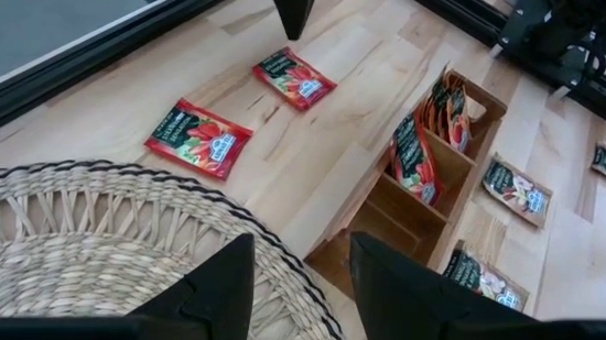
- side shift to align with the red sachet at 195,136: 0.08 metres left
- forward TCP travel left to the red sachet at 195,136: 0.21 metres
